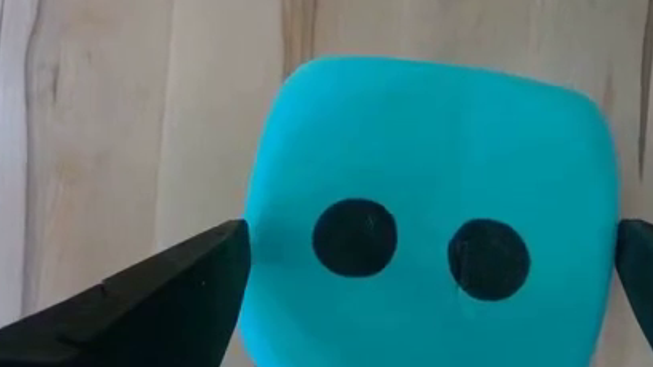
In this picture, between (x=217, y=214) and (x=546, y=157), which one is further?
(x=217, y=214)

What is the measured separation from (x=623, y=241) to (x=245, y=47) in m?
0.144

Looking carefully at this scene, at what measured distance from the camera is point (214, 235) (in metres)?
0.101

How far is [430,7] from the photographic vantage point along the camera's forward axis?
18.0cm

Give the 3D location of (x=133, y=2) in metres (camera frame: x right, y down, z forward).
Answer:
(-0.072, -0.069, 0.200)

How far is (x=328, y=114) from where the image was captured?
11.1 centimetres

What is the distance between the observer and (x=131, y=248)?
20.6 centimetres

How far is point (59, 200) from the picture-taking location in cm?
21.0

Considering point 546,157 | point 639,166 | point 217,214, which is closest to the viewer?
point 546,157

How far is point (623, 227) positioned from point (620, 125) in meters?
0.086

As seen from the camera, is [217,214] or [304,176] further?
[217,214]

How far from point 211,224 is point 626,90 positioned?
6.21 inches

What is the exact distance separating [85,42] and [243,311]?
143 mm

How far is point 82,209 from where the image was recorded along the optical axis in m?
0.209

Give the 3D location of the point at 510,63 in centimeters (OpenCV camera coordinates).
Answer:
(6.5, -4.3, 17.6)

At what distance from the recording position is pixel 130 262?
0.207 m

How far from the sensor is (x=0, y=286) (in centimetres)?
21.7

